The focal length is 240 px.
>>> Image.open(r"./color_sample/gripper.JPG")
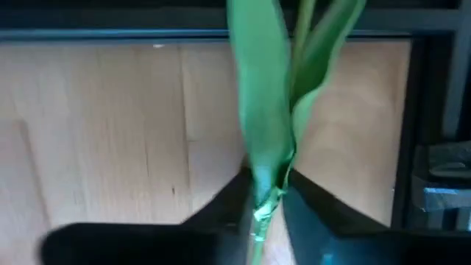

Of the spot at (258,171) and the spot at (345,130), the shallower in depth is the spot at (258,171).
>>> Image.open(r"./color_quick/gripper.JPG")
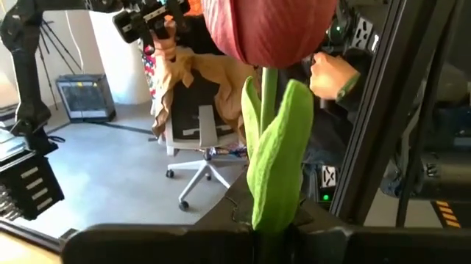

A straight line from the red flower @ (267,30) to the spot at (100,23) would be three hundred seventy-five centimetres long.
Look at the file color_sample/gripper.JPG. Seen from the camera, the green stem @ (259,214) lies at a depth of nine centimetres.
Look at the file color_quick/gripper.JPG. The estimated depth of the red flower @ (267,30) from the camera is eight centimetres.
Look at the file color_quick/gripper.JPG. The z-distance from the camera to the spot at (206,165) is two hundred six centimetres.
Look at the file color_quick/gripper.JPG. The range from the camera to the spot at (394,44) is thirteen centimetres.
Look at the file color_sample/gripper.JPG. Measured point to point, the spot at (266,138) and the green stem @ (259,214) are three centimetres apart.
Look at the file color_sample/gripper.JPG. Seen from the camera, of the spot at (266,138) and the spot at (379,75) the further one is the spot at (379,75).
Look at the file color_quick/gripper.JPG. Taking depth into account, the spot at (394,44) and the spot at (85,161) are two hundred ninety-five centimetres apart.
